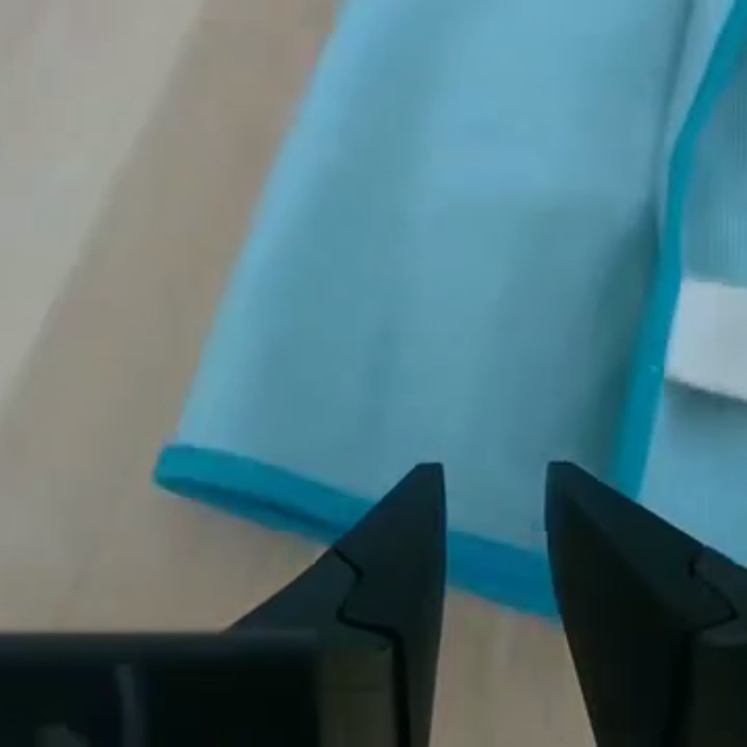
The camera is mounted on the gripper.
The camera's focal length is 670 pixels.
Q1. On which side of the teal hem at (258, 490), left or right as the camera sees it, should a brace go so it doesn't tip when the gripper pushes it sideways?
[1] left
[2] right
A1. 1

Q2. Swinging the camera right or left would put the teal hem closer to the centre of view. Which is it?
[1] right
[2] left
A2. 2

